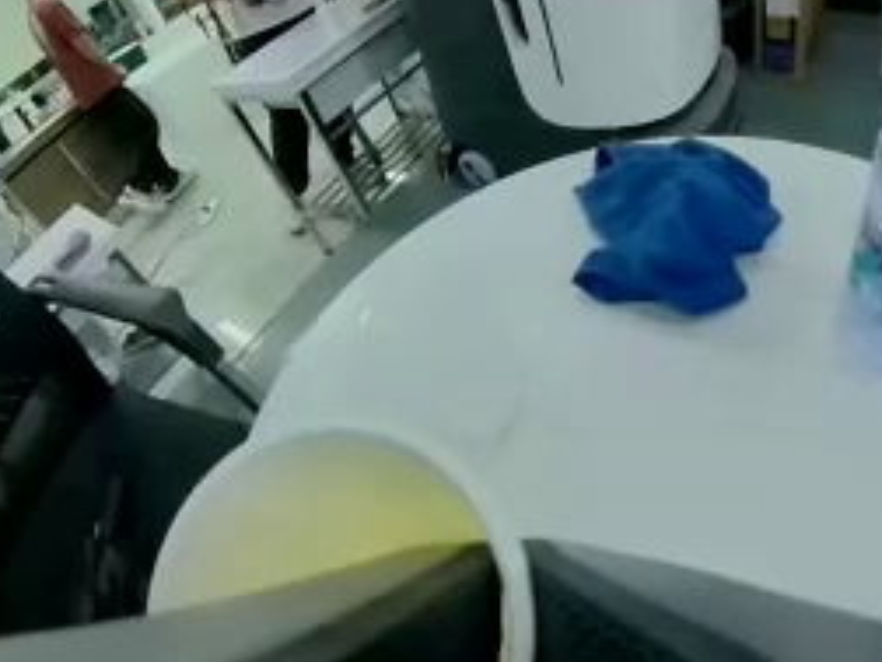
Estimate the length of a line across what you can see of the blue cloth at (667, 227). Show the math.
Real size ≈ 11.3 cm
Opposite edges: (589, 227), (778, 227)
Apparent size = 778 - 589 = 189 px
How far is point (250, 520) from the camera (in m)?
0.111
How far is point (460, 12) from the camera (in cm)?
110.4
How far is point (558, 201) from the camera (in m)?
0.379
